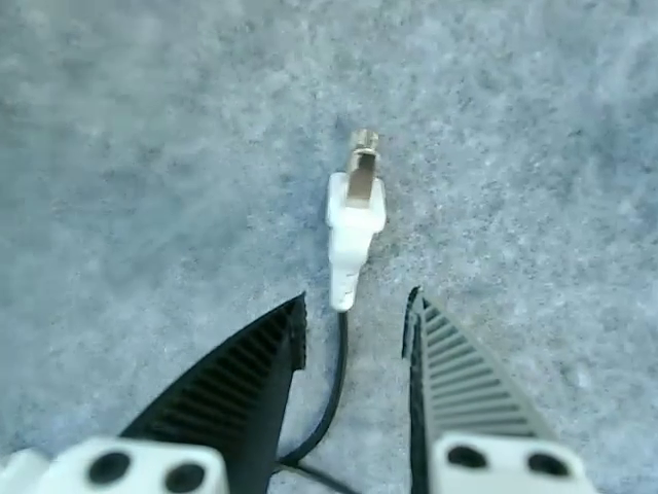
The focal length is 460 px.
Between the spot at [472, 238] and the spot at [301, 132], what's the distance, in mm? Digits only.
61

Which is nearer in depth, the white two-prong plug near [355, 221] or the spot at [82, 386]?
white two-prong plug near [355, 221]

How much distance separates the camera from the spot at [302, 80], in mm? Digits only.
125

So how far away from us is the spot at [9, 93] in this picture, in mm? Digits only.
127

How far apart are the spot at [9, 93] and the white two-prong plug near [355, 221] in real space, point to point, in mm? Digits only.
101

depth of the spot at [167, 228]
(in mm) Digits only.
145

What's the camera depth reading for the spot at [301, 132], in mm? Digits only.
131

